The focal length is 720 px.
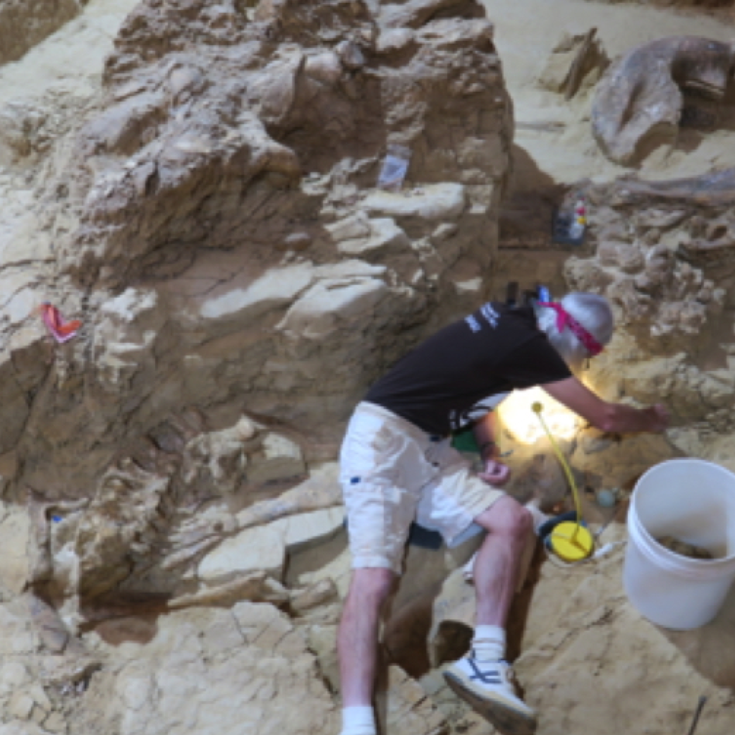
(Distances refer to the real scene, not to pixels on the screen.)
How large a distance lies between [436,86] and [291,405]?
1.97 metres

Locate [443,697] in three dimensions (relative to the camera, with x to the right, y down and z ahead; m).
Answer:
(0.31, 1.34, 2.92)

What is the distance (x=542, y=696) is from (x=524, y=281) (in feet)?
8.54

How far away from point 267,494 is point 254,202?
4.85ft

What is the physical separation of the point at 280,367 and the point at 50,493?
4.30ft

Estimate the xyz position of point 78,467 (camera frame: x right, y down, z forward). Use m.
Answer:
(-1.46, 0.51, 3.60)

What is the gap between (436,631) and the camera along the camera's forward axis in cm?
309

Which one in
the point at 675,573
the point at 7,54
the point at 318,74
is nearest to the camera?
the point at 675,573

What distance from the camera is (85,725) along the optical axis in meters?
2.72

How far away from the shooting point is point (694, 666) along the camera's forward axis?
2661 mm

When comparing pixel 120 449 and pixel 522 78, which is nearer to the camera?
pixel 120 449

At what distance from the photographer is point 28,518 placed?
3.49m

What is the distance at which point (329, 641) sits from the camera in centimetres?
299

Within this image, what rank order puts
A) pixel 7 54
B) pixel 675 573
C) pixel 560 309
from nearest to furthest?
pixel 675 573 → pixel 560 309 → pixel 7 54

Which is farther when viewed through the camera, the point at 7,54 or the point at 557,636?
the point at 7,54

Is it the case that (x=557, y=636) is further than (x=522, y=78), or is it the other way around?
(x=522, y=78)

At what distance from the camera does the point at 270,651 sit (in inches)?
115

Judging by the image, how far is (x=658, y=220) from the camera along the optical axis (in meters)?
4.45

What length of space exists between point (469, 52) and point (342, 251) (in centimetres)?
145

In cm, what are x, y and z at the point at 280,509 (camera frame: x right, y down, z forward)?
(-43, 70, 351)

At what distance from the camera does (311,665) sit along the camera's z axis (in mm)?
2855

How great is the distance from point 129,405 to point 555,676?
2271 mm

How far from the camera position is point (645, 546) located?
2.63m
